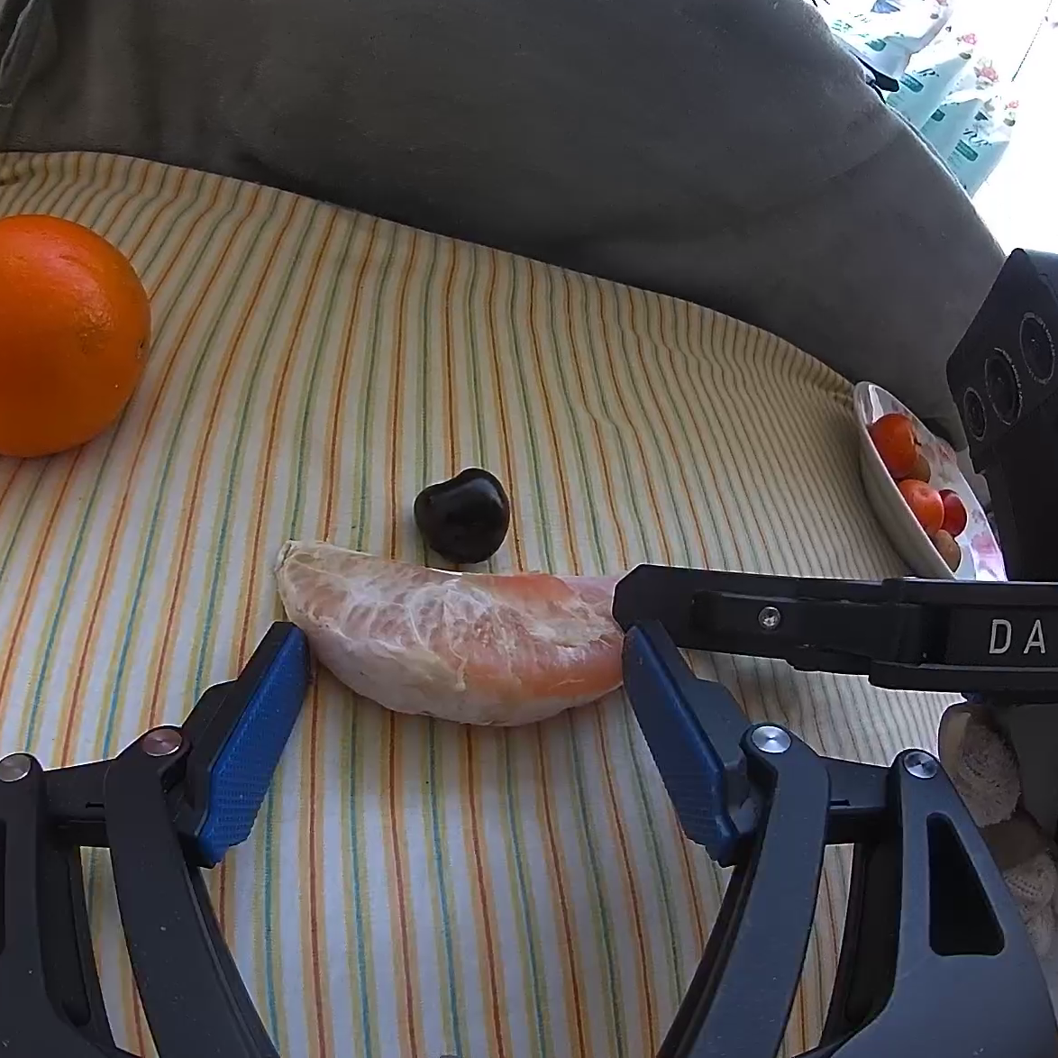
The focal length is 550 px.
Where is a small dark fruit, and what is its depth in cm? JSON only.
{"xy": [462, 514], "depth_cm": 13.9}
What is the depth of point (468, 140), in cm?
20.7
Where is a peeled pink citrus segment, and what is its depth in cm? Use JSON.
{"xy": [456, 649], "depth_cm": 10.8}
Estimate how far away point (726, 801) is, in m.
0.06
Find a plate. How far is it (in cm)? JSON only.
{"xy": [889, 500], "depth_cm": 23.1}
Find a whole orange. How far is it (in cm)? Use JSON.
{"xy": [32, 335], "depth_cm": 9.3}
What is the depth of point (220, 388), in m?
0.15
